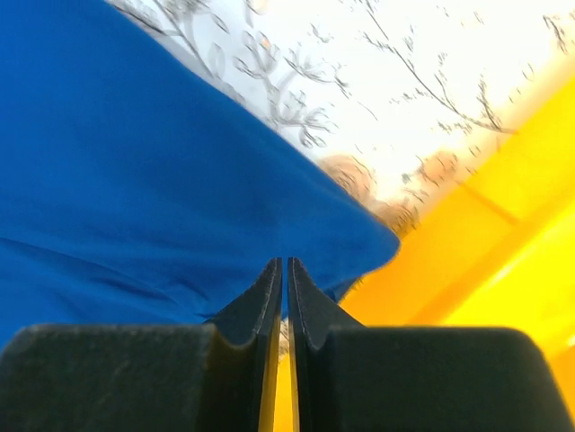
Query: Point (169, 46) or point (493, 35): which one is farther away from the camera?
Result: point (493, 35)
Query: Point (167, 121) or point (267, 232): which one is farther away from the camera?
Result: point (267, 232)
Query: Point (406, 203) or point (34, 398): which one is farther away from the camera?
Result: point (406, 203)
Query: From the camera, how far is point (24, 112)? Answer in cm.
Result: 13
